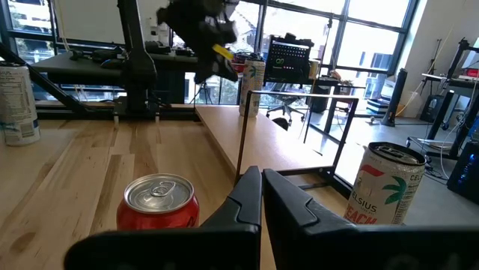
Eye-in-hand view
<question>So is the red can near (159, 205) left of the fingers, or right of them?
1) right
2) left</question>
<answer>2)</answer>
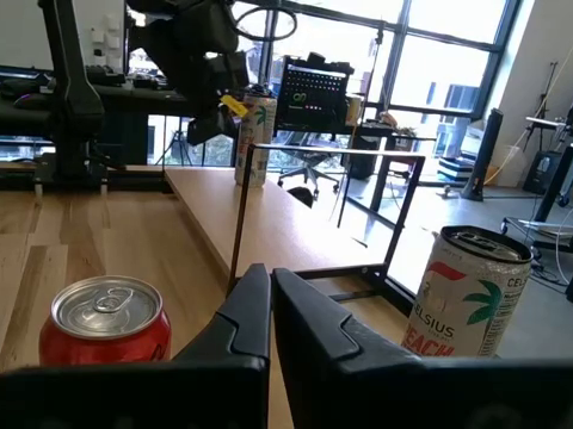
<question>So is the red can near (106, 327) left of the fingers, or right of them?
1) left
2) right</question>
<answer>1)</answer>
